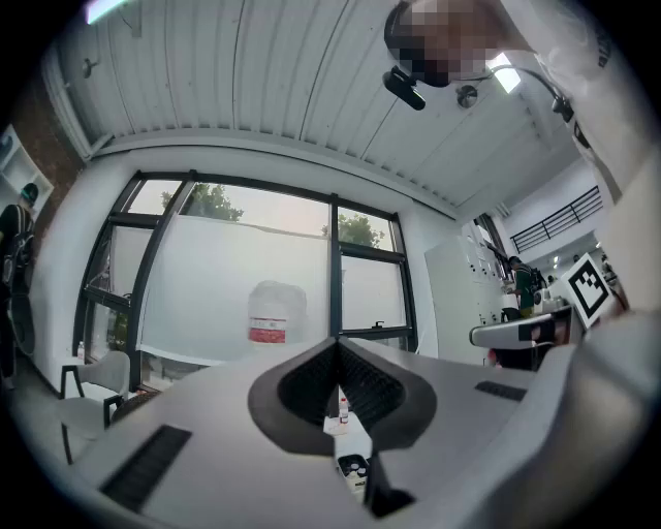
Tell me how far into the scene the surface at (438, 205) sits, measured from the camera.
1.91 m
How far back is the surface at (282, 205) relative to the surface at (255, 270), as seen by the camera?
0.32 m
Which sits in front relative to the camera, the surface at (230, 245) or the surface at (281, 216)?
The surface at (230, 245)
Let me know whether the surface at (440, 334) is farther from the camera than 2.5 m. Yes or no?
No
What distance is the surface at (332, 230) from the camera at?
1.52 m
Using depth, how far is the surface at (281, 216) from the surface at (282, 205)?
0.15 m
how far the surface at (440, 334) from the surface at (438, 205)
1.74 m
